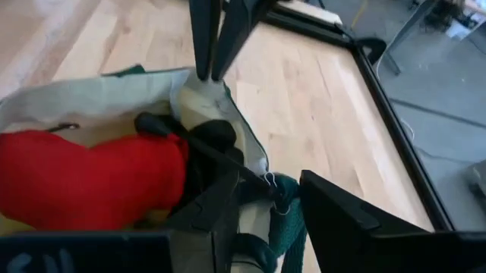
Relative to the jaws and in their own frame, the red glove seen at <83, 186> is nine centimetres to the left, one centimetre down and one centimetre forward.
